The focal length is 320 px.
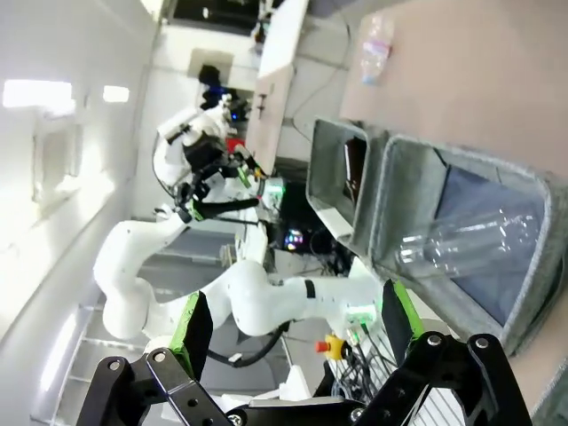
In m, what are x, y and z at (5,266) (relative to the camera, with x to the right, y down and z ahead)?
(-2.048, 0.343, 1.724)

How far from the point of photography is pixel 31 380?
6.451ft

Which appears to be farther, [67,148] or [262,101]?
[67,148]

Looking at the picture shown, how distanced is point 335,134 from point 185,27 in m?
5.41

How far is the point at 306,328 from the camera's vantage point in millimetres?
2790

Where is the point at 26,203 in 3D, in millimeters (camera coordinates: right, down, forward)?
(-2074, -131, 2010)

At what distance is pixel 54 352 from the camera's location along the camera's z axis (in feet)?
8.20

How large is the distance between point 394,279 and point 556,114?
13.42 inches

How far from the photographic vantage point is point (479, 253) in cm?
38.8

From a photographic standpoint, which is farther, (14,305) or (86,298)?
(86,298)

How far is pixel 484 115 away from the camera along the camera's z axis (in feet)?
1.30

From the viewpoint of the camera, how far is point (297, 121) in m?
1.92

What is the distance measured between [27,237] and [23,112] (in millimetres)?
1000

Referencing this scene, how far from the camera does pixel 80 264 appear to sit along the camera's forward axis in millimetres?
3299

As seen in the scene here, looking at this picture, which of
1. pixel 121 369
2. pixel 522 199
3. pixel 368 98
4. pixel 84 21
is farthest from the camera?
pixel 84 21

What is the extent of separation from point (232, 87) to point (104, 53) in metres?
2.46

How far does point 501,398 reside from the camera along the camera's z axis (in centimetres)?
6.9

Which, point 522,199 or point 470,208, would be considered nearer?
point 522,199

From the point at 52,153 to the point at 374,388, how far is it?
10.036ft

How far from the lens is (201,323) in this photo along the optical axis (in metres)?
0.13

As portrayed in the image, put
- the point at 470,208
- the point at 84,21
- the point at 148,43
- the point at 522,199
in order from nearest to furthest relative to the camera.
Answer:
the point at 522,199, the point at 470,208, the point at 84,21, the point at 148,43

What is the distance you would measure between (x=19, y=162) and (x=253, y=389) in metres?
3.05

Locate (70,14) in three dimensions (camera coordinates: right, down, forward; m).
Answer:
(-2.055, -1.974, 2.157)
